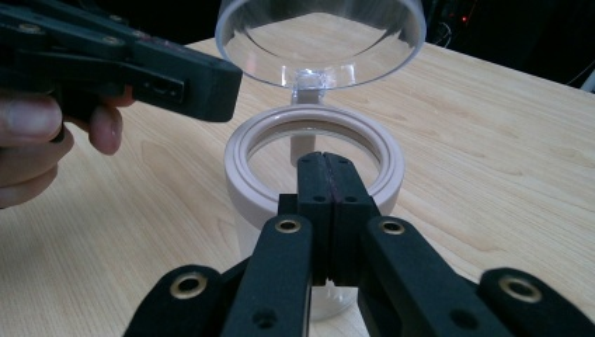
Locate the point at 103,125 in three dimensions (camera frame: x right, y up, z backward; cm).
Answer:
(-8.8, 1.9, -13.7)

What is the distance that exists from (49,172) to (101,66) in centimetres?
8.8

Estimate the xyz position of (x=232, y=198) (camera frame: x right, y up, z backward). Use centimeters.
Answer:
(-2.7, -1.3, -12.9)

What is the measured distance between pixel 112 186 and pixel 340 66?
0.653ft

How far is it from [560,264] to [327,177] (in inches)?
8.02

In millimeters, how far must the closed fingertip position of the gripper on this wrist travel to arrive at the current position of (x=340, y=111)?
59

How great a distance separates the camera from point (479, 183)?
255 millimetres

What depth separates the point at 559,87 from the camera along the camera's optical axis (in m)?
0.393

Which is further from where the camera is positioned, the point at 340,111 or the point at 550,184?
the point at 550,184

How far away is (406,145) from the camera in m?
0.293

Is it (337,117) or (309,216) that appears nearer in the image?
(309,216)

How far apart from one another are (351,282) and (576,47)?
5.829 ft

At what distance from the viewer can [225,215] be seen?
0.733ft

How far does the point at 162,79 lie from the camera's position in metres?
0.113

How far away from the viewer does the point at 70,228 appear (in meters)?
0.212

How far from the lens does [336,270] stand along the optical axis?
79 millimetres

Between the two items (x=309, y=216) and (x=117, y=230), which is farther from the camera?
(x=117, y=230)

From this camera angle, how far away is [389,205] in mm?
121

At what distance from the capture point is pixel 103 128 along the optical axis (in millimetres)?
137

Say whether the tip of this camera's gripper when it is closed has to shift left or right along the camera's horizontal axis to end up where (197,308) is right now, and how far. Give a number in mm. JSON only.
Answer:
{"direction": "left", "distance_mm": 26}

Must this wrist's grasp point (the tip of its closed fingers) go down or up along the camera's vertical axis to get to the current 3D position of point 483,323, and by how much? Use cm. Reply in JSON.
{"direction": "down", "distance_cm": 1.7}

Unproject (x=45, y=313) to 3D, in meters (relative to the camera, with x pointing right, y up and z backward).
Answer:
(-0.140, -0.081, -0.169)

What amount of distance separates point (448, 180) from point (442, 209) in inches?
1.45

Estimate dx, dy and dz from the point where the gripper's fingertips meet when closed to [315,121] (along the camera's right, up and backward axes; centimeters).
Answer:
(0.1, 3.1, -5.1)

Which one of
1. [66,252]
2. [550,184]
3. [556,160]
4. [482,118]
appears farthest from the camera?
[482,118]

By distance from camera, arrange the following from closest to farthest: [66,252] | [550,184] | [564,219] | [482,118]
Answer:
[66,252]
[564,219]
[550,184]
[482,118]

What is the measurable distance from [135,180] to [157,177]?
17 mm
